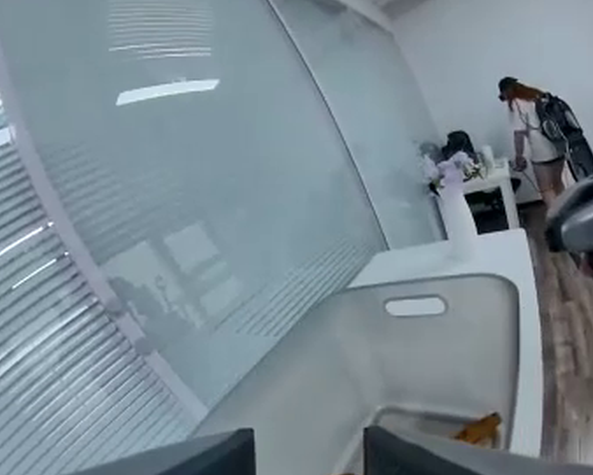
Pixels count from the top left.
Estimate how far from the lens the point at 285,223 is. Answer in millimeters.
Maybe 834 millimetres.
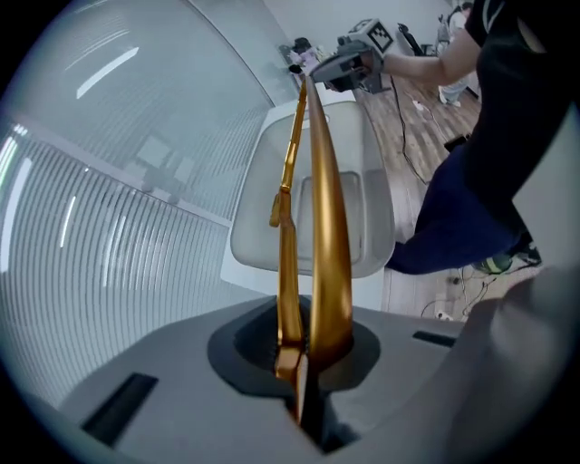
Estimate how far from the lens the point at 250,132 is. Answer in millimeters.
Maybe 715 millimetres.
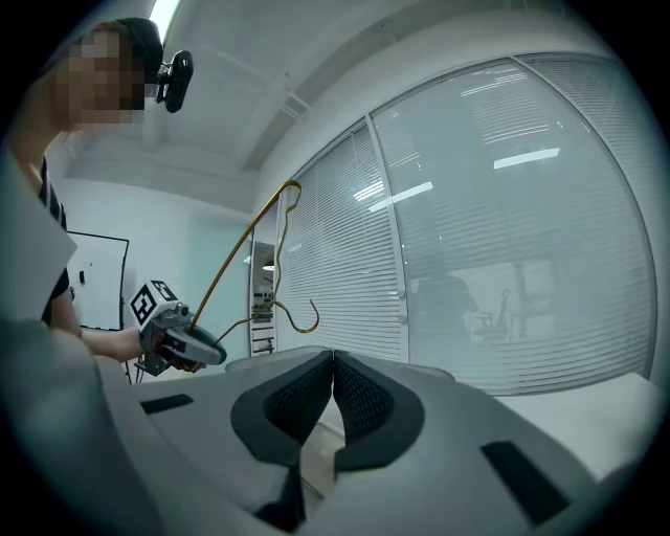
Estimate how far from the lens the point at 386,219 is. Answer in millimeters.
Maybe 693 millimetres.
